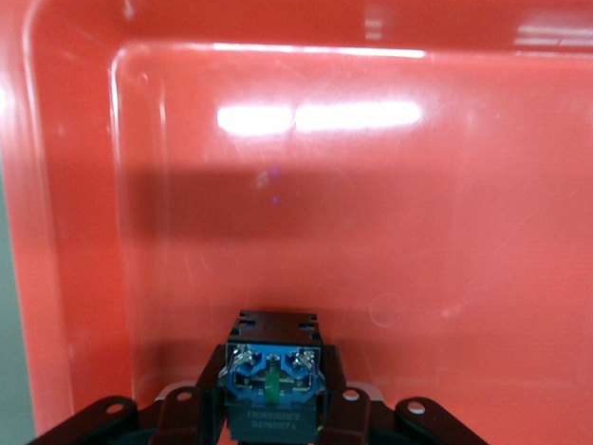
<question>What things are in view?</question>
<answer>A red plastic bin, a robot gripper, and a grey-green surface.</answer>
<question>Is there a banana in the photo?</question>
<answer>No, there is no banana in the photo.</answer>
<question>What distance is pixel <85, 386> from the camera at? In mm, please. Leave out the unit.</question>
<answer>138</answer>
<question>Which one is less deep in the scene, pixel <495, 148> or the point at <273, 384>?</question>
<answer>point at <273, 384></answer>
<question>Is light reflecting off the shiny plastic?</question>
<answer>Yes, bright reflections show on the plastic.</answer>
